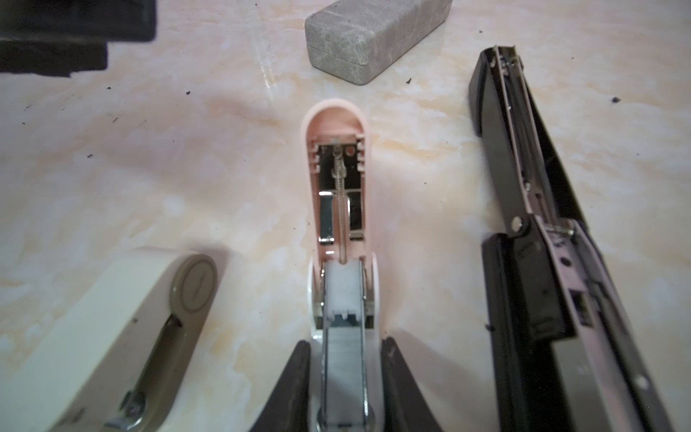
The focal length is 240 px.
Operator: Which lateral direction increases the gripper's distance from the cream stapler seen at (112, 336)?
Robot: right
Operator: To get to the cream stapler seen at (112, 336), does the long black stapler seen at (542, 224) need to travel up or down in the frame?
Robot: down
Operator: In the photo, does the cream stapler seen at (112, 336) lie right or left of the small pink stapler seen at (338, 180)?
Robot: left
